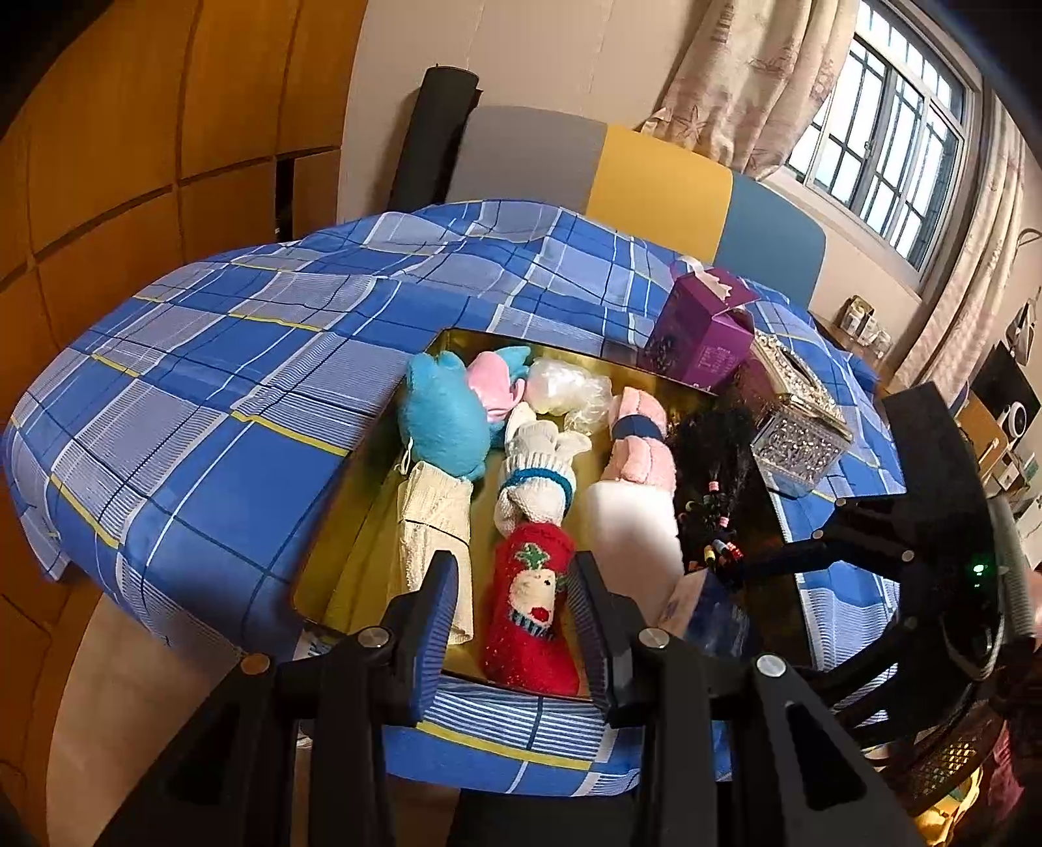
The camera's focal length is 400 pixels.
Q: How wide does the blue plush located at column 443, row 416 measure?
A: 0.06 meters
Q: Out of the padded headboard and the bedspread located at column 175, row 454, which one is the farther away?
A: The padded headboard
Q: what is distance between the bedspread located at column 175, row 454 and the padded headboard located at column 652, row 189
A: 1.13 meters
